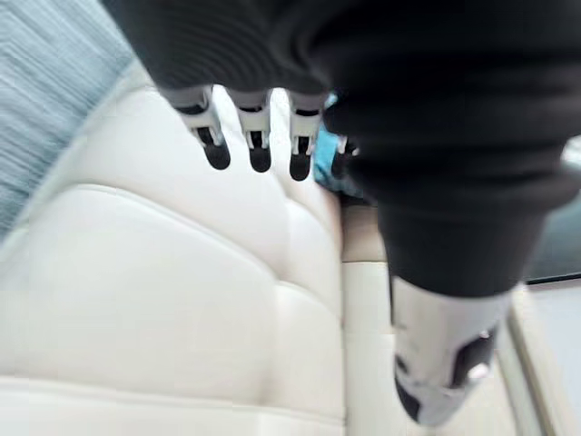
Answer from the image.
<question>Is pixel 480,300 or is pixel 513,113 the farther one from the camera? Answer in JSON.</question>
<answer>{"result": "pixel 480,300"}</answer>
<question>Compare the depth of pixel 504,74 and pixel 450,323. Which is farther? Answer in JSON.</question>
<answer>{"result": "pixel 450,323"}</answer>
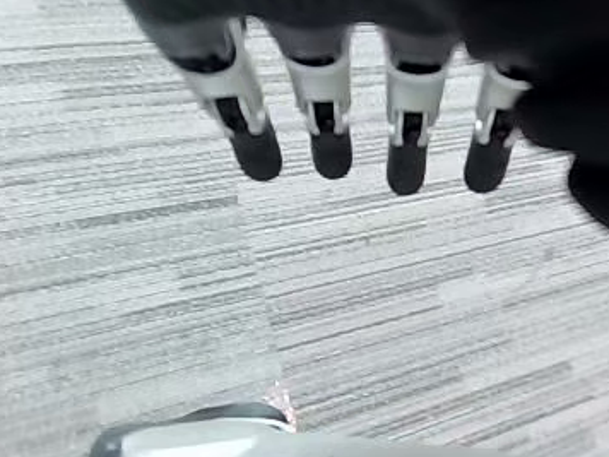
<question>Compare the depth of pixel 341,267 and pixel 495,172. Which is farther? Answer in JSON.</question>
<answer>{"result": "pixel 341,267"}</answer>
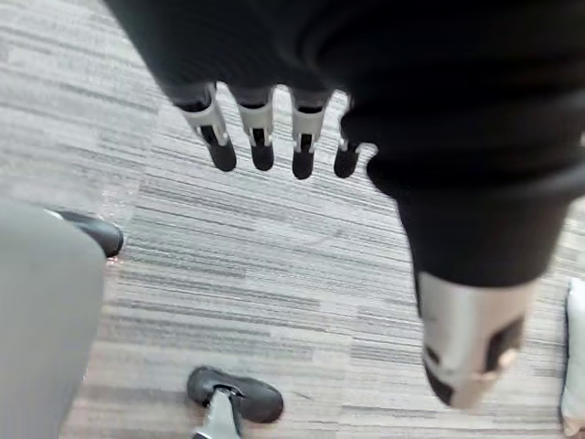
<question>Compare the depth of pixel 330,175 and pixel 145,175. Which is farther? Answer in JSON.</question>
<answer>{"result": "pixel 330,175"}</answer>
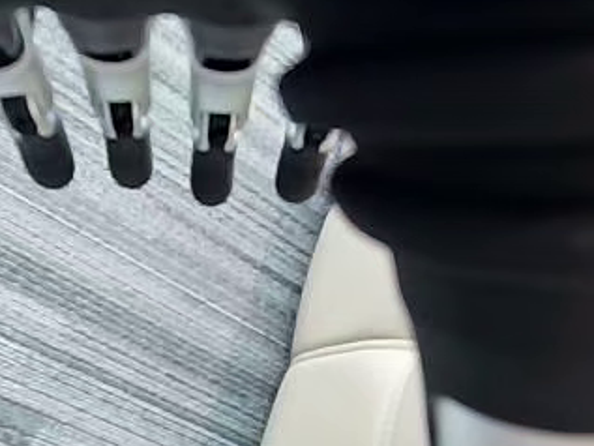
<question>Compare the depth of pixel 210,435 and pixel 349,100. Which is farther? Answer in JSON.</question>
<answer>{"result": "pixel 210,435"}</answer>
